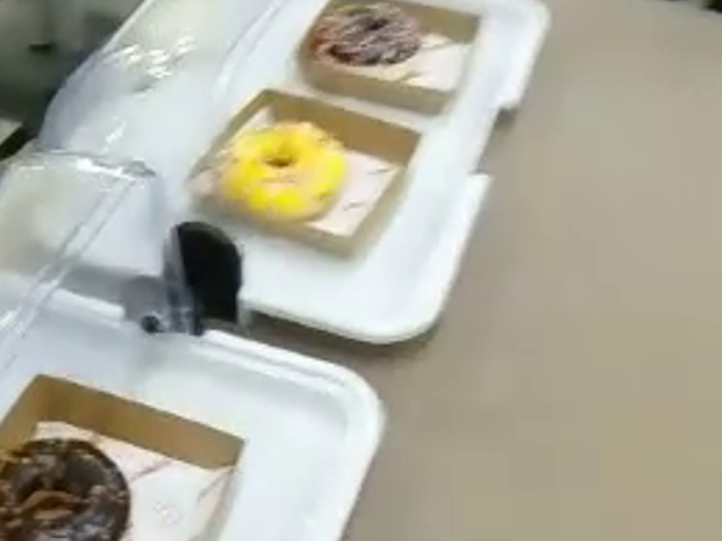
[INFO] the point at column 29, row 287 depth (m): 0.43
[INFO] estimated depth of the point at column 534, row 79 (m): 0.89
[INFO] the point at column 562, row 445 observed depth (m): 0.62
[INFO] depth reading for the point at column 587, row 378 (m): 0.66
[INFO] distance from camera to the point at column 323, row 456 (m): 0.59
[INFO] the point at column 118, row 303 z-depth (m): 0.66
